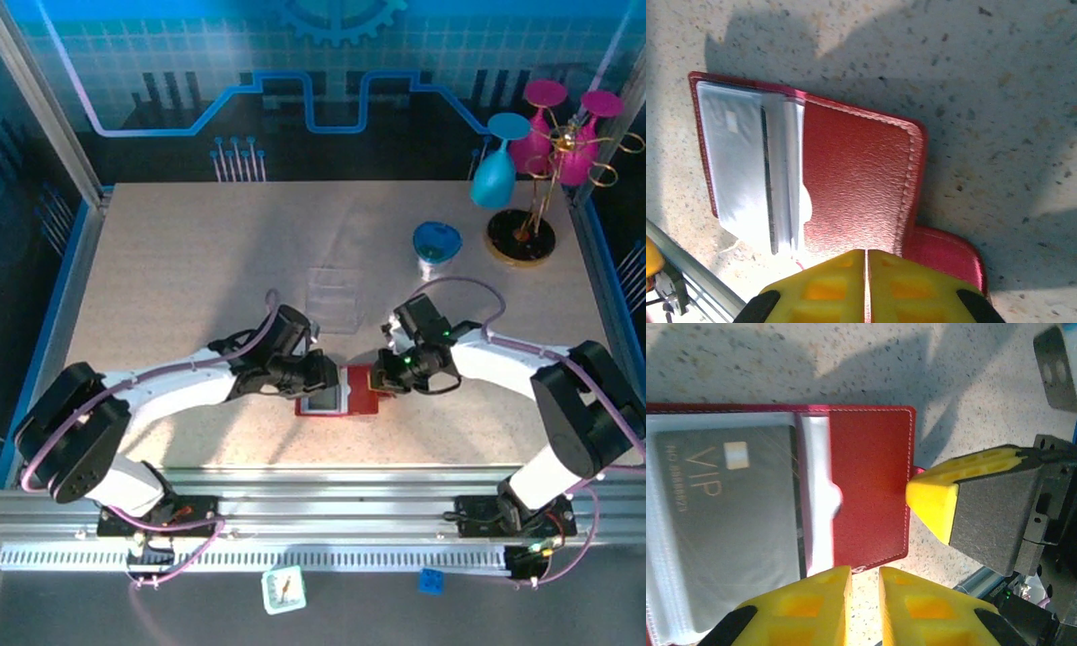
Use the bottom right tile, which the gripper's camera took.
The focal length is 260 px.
- left-right and up-down from the gripper axis to the grey plastic credit card @ (728, 518): Left: 0.058 m, then up: 0.010 m
- distance camera to the grey plastic credit card @ (728, 518): 0.111 m
